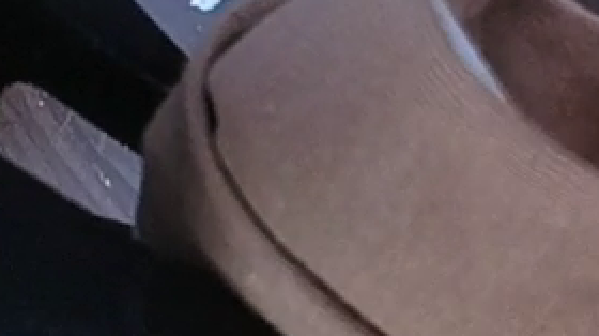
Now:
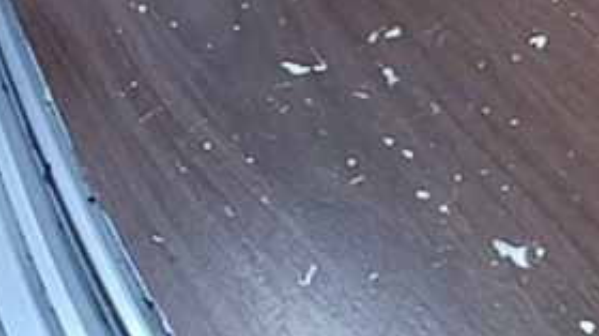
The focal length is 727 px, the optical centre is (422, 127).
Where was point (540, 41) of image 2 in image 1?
out of view
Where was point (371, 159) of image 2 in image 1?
hidden
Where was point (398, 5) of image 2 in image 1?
out of view
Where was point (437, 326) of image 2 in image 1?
out of view
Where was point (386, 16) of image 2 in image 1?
out of view
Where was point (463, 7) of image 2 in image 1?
out of view
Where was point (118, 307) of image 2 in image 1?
out of view
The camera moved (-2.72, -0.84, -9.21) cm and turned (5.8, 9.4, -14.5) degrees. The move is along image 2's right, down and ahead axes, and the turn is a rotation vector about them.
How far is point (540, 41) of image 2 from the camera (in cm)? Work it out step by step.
In image 1: out of view, so can't triangulate
Depth ≈ 22.3 cm
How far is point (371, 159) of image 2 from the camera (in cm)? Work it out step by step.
In image 1: hidden, so can't triangulate
Depth ≈ 22.8 cm
